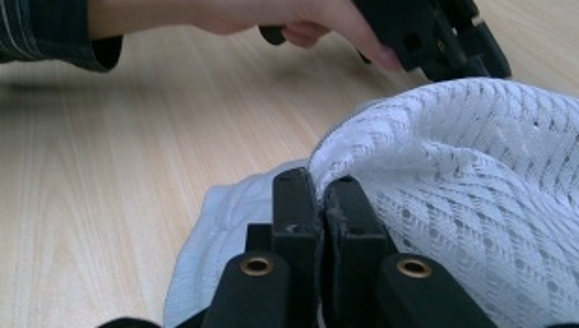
Query: Tell me which of the spot at 282,109 and the spot at 340,310 sits nearer to the lens.
A. the spot at 282,109
B. the spot at 340,310
Result: B. the spot at 340,310
Query: Tell me which of the spot at 282,223 and the spot at 83,257 sits nearer to the lens.
A. the spot at 83,257
B. the spot at 282,223
Result: B. the spot at 282,223
Query: Tell me which of the spot at 285,130 and the spot at 298,306 sits nearer to the lens.
A. the spot at 298,306
B. the spot at 285,130
Result: A. the spot at 298,306
Query: Depth of the spot at 8,280 from the viewer?
A. 0.34 m
B. 0.20 m
Result: B. 0.20 m
Query: Taking depth into account, what's the distance between the spot at 8,280 and the spot at 285,130?
A. 0.18 m
B. 0.26 m
Result: A. 0.18 m
